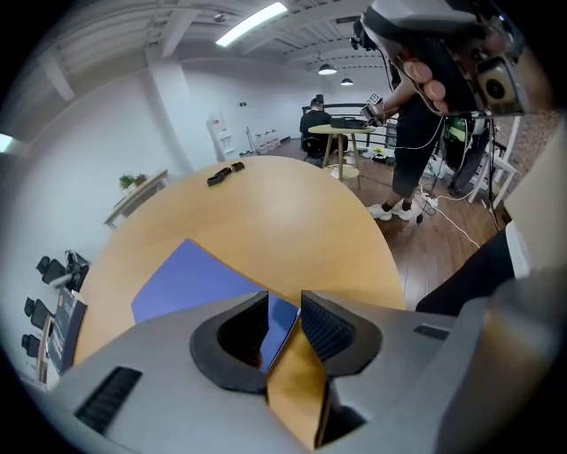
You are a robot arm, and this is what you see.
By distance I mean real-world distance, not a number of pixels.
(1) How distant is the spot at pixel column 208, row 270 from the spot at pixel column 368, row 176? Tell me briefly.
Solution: Around 2.0 m, point to point.
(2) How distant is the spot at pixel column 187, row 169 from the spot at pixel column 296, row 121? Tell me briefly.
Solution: Around 4.1 m, point to point.
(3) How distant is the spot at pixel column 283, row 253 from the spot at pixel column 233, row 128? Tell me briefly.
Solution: Around 3.7 m, point to point.
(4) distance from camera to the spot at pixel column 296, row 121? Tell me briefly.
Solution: 4.1 m.
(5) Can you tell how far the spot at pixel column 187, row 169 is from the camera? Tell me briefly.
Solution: 2.2 m or so.
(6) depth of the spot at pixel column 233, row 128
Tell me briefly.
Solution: Depth: 2.7 m.
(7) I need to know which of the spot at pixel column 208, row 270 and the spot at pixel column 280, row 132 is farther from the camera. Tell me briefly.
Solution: The spot at pixel column 280, row 132, it's more distant.
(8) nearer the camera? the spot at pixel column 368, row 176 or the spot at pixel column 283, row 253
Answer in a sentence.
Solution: The spot at pixel column 283, row 253 is closer to the camera.
